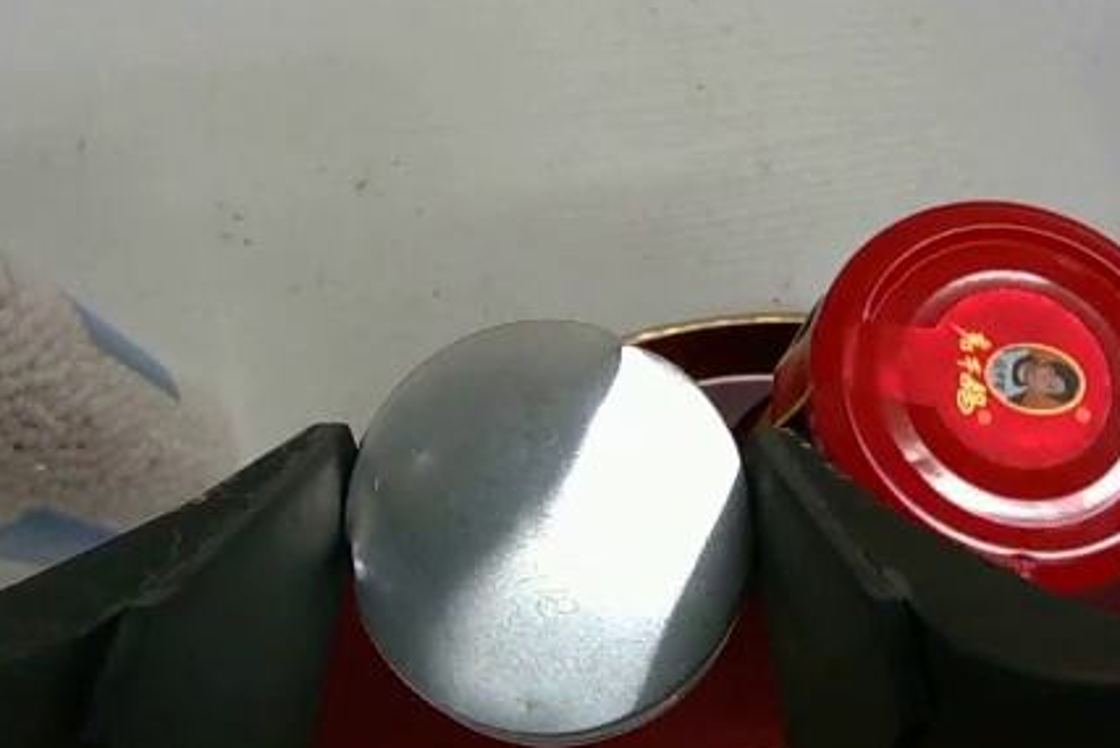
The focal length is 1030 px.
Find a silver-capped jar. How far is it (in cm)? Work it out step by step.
Pixel: (552, 534)
Opposite edges: (548, 324), (548, 744)
Size in the image = 744 − 324 = 420 px
Physical size ≈ 5.7 cm
Distance = focal length × physical size ÷ size in the image = 1030 × 5.7 ÷ 420 = 14.0 cm
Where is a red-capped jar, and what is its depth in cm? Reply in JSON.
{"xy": [995, 368], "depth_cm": 16.4}
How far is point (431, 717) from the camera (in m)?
0.273
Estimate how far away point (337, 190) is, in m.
0.323
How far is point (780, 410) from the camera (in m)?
0.187
